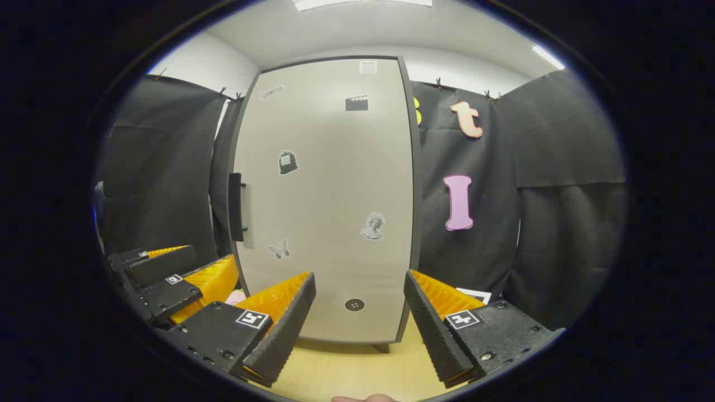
From the camera's viewpoint, the farther of the spot at pixel (469, 230) and the spot at pixel (263, 84) is the spot at pixel (469, 230).
When the spot at pixel (216, 167) and the spot at pixel (332, 297) are compared by distance to the camera, the closer is the spot at pixel (332, 297).
The spot at pixel (321, 273) has a depth from the camera of 317 mm.
The camera is separated from the spot at pixel (335, 273) by 315 mm.
The camera depth at the spot at pixel (287, 173) is 310 mm.
